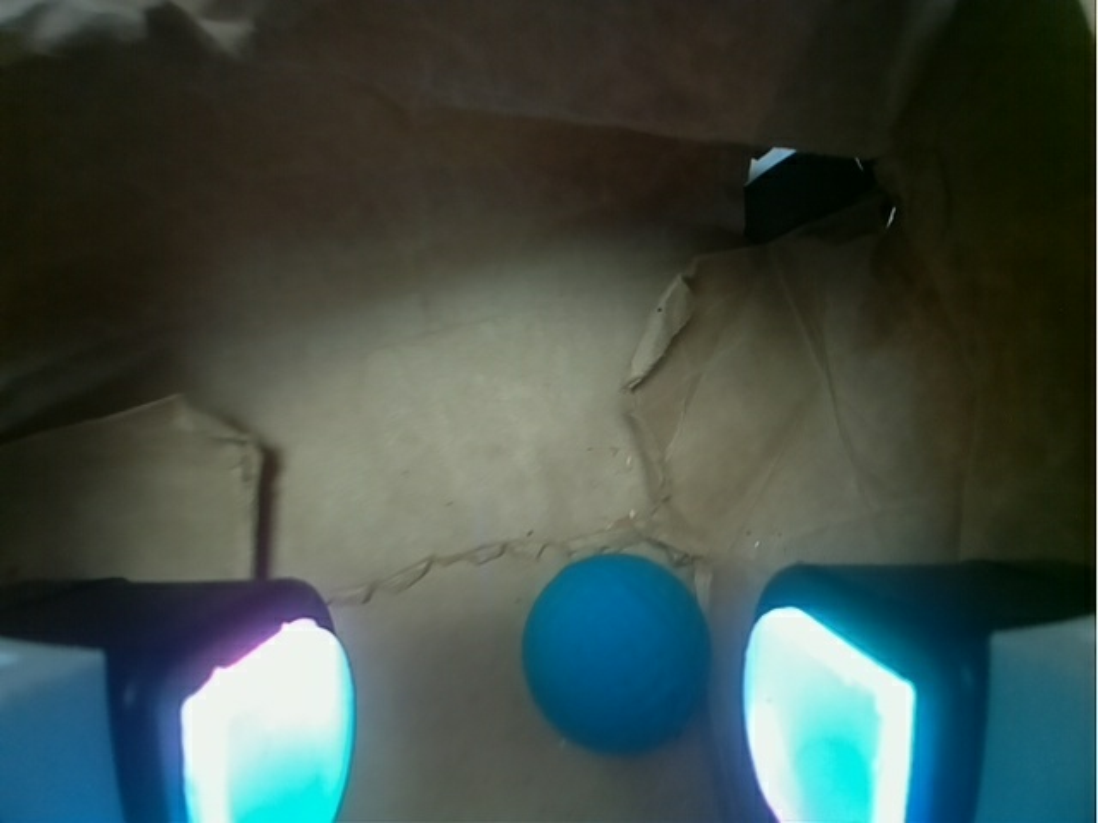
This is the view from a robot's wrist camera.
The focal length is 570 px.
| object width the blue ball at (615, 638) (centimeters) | 4 |
